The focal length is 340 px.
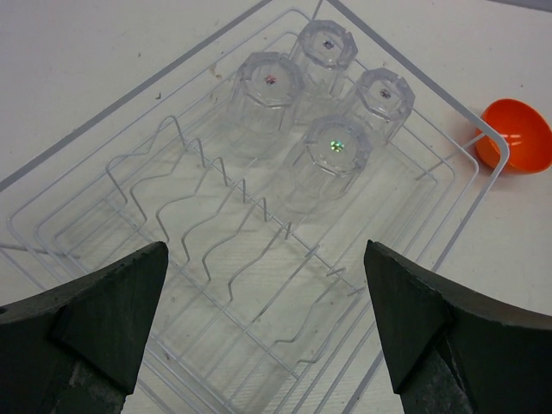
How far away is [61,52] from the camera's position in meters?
0.404

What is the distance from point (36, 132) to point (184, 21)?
23.7cm

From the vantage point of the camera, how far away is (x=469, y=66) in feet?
1.800

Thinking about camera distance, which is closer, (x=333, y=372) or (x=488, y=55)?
(x=333, y=372)

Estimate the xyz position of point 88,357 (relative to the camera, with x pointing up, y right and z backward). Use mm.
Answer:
(-39, -51, -88)

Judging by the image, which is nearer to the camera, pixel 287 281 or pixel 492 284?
pixel 287 281

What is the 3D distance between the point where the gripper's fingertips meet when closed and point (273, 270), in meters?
0.234

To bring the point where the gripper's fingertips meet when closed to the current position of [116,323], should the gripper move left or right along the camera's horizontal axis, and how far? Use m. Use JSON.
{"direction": "left", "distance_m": 0.043}

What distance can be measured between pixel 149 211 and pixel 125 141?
0.296 ft

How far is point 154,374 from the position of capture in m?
0.323

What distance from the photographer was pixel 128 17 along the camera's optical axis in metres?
0.439

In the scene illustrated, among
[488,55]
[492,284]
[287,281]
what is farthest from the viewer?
[488,55]

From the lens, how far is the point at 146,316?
0.414 ft

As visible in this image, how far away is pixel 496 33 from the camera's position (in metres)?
0.589

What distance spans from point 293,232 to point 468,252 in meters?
0.238

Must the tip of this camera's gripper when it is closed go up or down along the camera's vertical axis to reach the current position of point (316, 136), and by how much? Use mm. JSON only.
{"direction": "up", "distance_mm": 92}

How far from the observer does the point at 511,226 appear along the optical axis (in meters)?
0.468

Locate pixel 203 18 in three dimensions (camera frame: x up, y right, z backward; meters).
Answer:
(0.265, -0.109, -0.463)

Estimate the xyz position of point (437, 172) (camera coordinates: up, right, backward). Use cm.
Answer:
(5.3, 21.9, -46.9)

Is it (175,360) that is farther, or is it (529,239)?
(529,239)

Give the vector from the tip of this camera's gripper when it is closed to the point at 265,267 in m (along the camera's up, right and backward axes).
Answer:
(-0.041, -0.010, -0.229)

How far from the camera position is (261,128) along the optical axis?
353 mm

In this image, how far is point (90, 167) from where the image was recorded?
370 millimetres

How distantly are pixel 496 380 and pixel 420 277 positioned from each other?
0.040m

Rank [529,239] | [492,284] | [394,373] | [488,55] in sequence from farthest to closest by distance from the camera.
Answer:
[488,55] → [529,239] → [492,284] → [394,373]

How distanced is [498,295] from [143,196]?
1.496ft

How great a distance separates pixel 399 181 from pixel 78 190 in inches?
15.31
